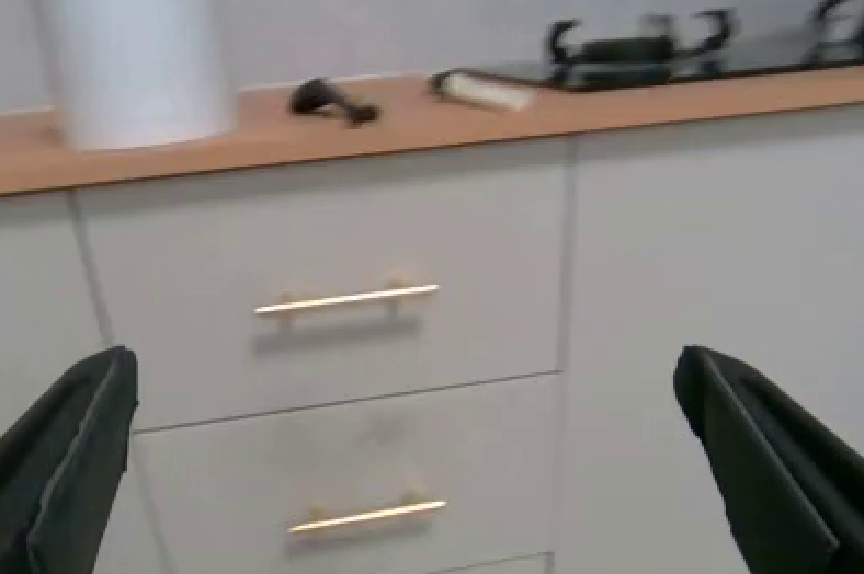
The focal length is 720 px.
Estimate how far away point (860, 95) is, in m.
0.642
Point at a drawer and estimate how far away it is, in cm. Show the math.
Pixel: (441, 217)
Opposite edges: (109, 310), (557, 254)
Apparent size = sqrt((557 - 109)**2 + (310 - 254)**2) = 451 px
Physical size ~ 40.7 cm
Depth = focal length * physical size / apparent size = 720 * 40.7 / 451 = 65.0 cm
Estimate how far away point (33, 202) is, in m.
0.549
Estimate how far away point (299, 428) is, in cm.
69.5
